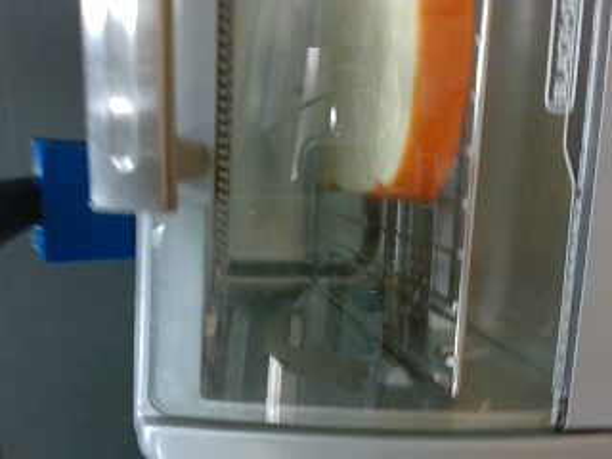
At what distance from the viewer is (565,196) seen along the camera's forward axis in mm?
220

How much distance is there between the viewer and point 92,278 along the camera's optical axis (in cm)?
60.4

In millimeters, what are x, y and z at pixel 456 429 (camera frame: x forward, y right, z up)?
(213, 51, -73)

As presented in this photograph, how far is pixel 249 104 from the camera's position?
1.316ft

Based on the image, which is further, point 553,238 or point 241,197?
point 241,197

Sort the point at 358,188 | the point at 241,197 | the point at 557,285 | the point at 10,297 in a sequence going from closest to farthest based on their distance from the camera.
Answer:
1. the point at 557,285
2. the point at 358,188
3. the point at 241,197
4. the point at 10,297

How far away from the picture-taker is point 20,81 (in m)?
0.52

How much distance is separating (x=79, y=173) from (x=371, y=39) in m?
0.14

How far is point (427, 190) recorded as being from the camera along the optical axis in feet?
0.72

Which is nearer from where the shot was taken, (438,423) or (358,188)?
(438,423)

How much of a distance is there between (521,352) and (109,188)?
16.7cm

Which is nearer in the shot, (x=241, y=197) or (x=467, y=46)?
(x=467, y=46)

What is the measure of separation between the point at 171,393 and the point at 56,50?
0.41 m

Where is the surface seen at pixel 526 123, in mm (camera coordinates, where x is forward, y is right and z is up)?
(216, 77, 39)

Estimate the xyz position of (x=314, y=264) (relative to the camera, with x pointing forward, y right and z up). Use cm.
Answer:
(41.5, -0.1, -2.6)

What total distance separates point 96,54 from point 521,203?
15.8 cm

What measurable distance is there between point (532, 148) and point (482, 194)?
2.4cm

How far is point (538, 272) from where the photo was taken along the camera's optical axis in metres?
0.23

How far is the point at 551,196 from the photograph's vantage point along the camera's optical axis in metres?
0.22

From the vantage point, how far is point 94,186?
0.501 feet

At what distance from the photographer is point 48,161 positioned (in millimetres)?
244

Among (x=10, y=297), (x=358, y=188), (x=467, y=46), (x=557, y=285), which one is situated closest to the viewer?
(x=467, y=46)

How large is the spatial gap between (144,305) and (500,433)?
0.14 meters
